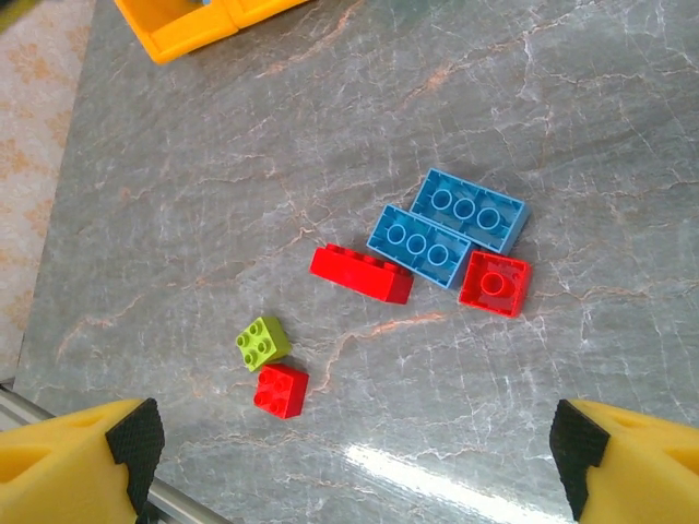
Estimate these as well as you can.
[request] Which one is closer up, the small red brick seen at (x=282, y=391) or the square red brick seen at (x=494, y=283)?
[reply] The closer one is the square red brick.
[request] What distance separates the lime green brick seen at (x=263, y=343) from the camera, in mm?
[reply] It's roughly 320 millimeters from the lens.
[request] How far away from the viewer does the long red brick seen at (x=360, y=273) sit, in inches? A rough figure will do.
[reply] 11 inches or so.
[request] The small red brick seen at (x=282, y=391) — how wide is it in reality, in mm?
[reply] About 38 millimeters across.
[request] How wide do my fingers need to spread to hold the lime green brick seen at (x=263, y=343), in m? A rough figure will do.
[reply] The lime green brick seen at (x=263, y=343): about 0.04 meters.
